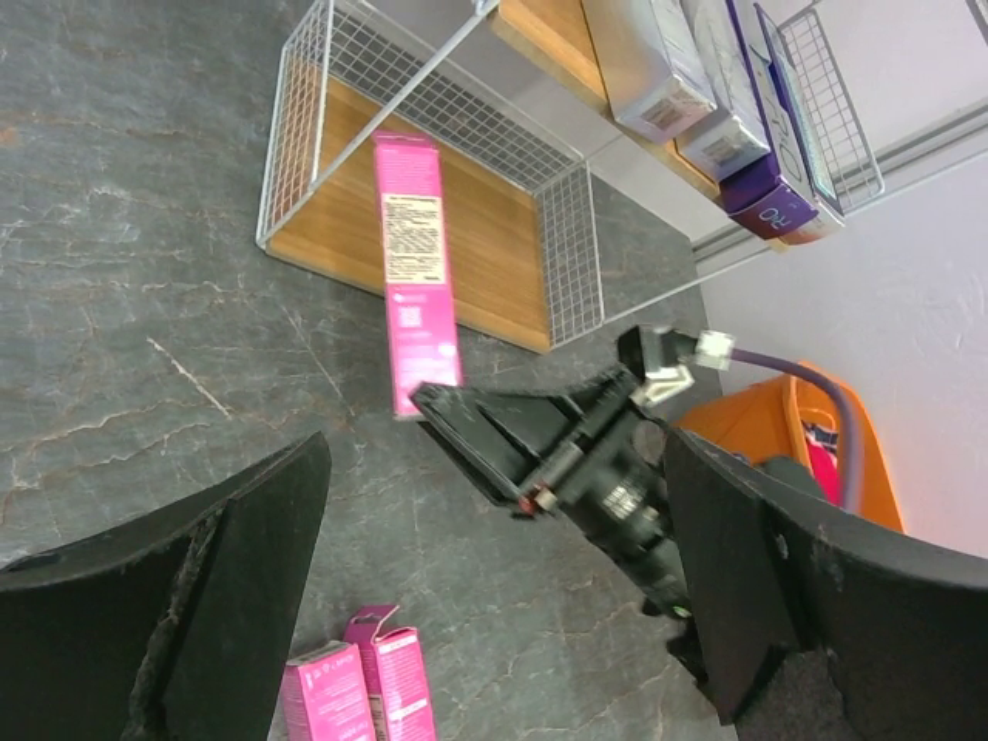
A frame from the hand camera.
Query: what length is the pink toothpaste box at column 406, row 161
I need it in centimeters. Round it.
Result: Approximately 15 cm.
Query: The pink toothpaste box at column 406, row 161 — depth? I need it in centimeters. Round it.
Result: Approximately 36 cm.
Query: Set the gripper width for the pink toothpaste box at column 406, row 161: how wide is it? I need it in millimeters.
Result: Approximately 37 mm.
